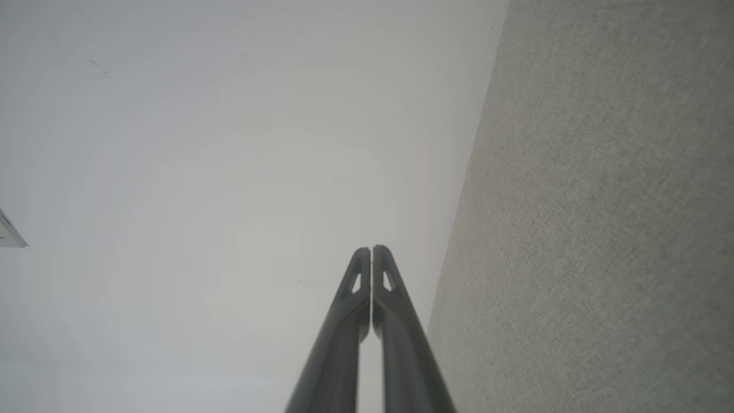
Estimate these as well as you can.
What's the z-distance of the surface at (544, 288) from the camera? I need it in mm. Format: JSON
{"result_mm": 205}
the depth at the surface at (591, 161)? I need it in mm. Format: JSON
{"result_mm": 167}
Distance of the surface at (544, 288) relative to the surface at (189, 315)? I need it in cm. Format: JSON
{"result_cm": 93.1}
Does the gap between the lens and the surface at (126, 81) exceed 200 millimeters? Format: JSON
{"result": true}
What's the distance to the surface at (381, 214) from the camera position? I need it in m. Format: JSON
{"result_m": 0.674}
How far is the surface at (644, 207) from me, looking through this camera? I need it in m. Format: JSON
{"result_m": 0.133}
